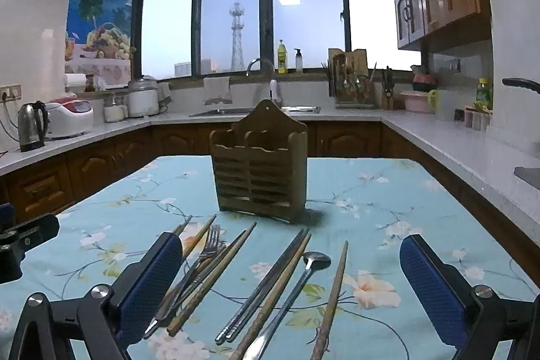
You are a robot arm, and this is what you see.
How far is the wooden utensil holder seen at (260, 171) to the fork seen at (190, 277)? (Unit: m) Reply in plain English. 0.190m or so.
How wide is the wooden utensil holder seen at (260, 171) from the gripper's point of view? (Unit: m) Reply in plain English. I'd say 0.157m.
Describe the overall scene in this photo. This is a kitchen with brown cabinets and pale countertops running around a table in the middle. The table has a floral cloth on it, with a holder standing upright and several eating utensils lying in front of it. Gripper fingers show at both sides of the view, and windows line the back wall.
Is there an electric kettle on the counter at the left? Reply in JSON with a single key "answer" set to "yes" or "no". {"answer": "yes"}
